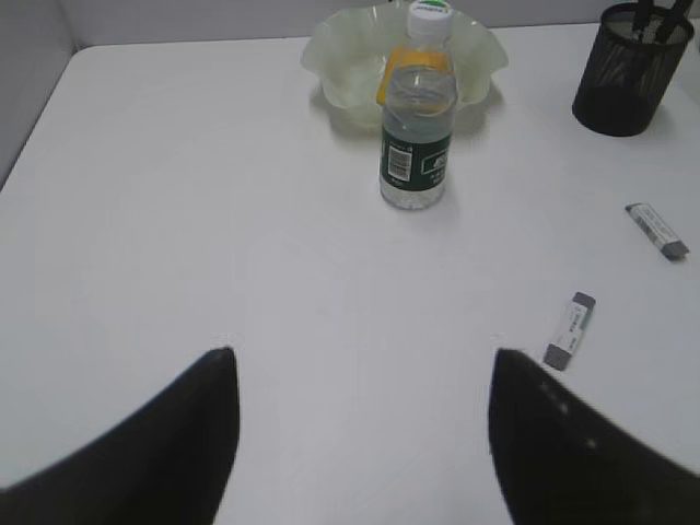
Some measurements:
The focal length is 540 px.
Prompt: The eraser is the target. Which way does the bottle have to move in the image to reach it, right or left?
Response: right

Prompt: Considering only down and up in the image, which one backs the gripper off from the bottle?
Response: down

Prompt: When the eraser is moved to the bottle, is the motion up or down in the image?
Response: up

